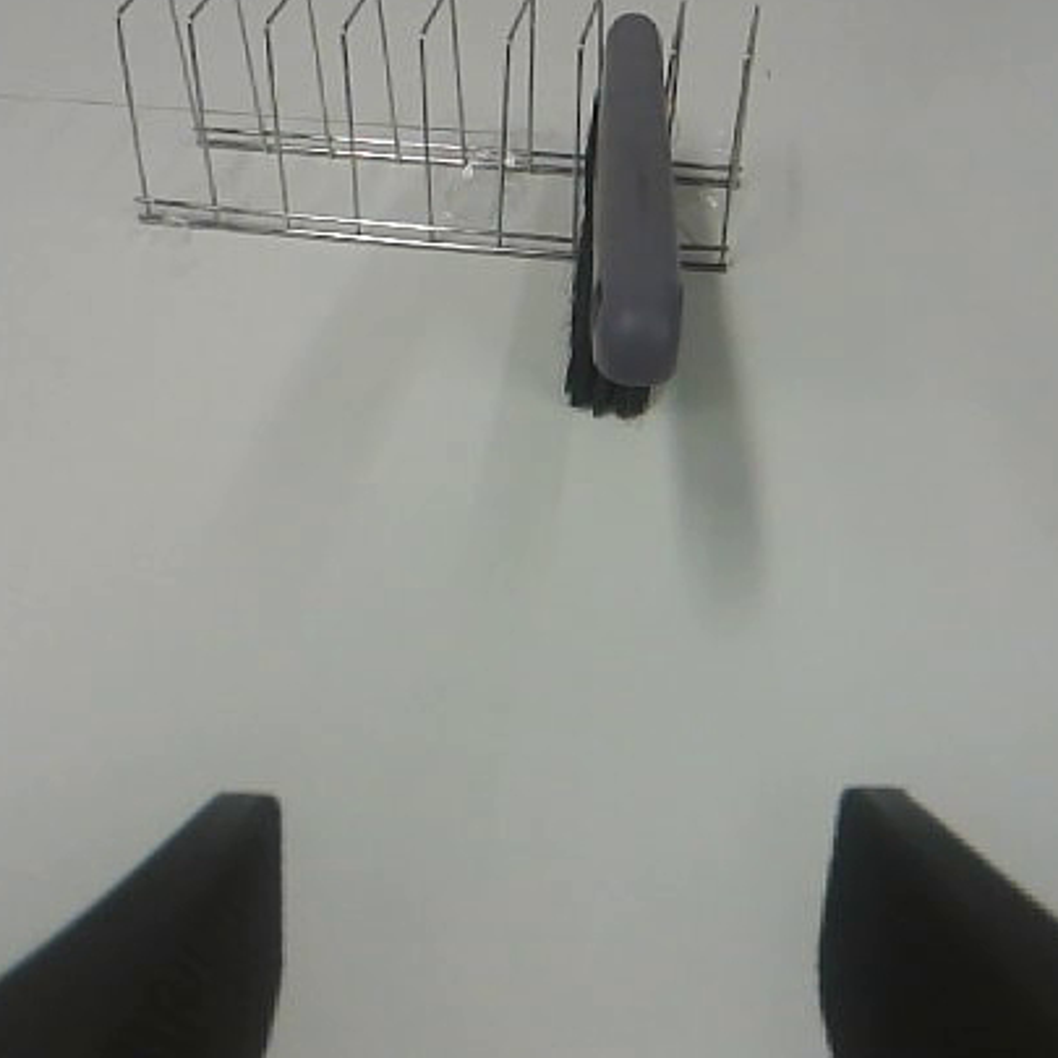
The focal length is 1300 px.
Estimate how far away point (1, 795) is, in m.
0.42
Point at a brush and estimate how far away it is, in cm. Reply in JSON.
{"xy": [633, 212], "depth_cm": 42.6}
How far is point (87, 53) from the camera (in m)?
0.79
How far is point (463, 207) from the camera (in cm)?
67.6
